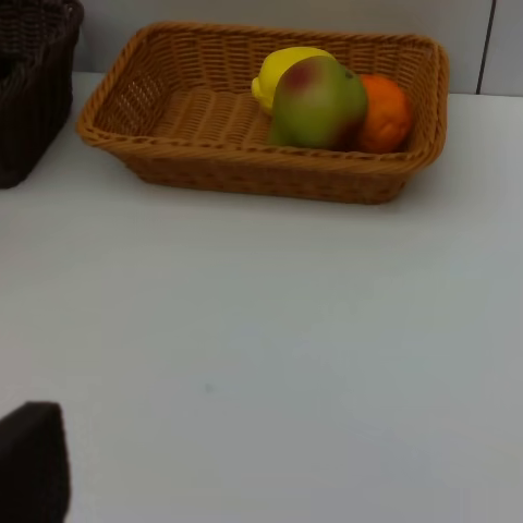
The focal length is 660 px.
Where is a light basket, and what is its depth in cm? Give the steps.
Position in the image: (257, 175)
Edge pixels: (86, 101), (446, 123)
Span in the image = √((446 - 86)² + (123 - 101)²) = 361 px
Real span ≈ 30.3 cm
Depth = focal length · real span / span in the image = 660 · 30.3 / 361 = 55.4 cm
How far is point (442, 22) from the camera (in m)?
0.635
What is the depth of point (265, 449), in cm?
41.8
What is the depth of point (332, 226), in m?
0.556
